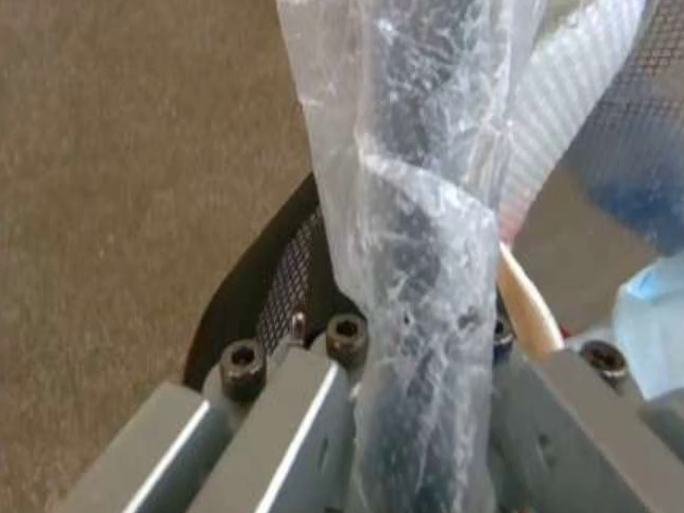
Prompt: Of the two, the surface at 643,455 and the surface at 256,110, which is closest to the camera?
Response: surface at 643,455

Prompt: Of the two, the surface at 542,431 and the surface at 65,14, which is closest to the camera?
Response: surface at 542,431

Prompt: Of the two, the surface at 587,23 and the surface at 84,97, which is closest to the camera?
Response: surface at 587,23

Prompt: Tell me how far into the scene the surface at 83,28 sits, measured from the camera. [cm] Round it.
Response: 54

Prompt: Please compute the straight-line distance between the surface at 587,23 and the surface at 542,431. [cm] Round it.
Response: 9

